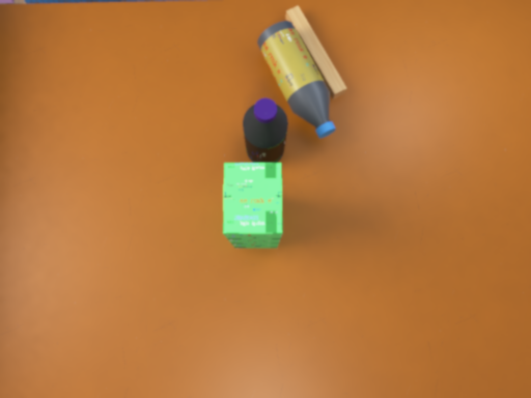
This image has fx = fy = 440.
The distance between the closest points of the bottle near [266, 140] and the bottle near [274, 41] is 36 mm.
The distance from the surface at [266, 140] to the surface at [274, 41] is 197 mm.
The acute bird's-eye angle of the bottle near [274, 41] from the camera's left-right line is 64 degrees.
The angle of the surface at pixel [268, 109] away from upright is 90 degrees.
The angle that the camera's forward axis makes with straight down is 11 degrees.
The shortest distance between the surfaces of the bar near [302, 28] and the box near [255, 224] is 198 mm.
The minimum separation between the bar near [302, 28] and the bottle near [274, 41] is 9 mm.
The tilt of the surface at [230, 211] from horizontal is 0 degrees.
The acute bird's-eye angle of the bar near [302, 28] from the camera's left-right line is 63 degrees.
